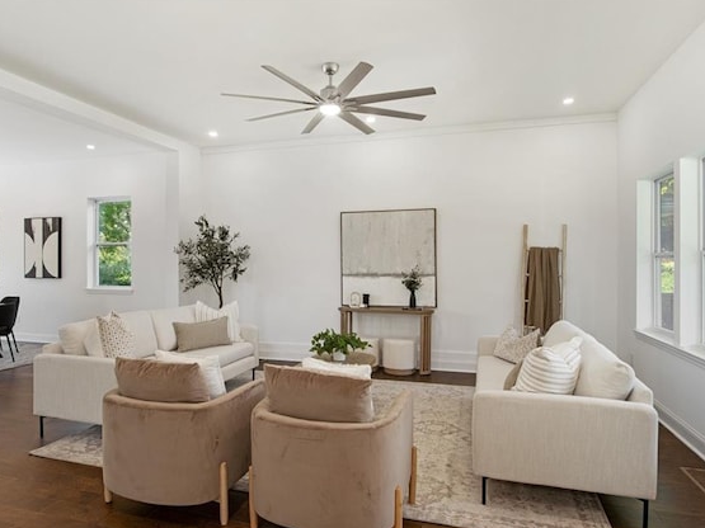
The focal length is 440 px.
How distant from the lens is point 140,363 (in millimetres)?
2448

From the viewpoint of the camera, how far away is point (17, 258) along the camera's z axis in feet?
25.2

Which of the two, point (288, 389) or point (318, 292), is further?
point (318, 292)

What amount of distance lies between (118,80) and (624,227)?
552 centimetres

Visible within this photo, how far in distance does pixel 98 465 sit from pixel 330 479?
202cm

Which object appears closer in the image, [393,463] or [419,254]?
[393,463]

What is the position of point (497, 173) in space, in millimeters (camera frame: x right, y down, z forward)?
(1830, -1150, 5671)

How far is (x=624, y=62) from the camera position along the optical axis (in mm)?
3939

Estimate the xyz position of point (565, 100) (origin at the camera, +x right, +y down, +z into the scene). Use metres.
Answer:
(2.31, -1.77, 4.87)

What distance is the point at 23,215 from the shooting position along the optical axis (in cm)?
763

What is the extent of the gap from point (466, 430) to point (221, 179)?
5014mm

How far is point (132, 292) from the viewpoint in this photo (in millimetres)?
7047

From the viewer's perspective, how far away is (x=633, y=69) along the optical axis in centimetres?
407

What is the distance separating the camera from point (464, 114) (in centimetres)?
535

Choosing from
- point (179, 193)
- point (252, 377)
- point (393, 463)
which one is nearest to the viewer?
point (393, 463)

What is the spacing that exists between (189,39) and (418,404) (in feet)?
12.5

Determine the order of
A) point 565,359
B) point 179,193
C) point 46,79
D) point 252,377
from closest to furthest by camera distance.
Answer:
1. point 565,359
2. point 46,79
3. point 252,377
4. point 179,193

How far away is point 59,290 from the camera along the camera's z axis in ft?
24.3

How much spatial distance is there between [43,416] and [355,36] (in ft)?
13.0

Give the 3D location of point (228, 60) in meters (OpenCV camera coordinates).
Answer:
(-1.07, -1.75, 3.78)

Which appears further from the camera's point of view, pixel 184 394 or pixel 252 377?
pixel 252 377

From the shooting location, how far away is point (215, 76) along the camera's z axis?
4113 millimetres

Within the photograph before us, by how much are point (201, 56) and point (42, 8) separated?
3.66 feet
